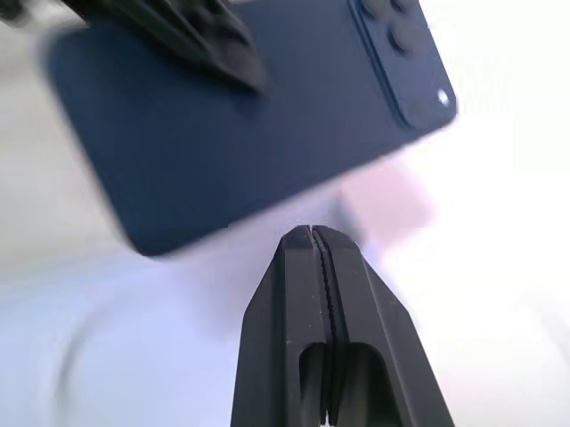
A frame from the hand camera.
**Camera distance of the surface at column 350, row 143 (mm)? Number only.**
135

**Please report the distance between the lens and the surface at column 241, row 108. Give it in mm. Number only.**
122

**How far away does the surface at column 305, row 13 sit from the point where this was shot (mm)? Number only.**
129

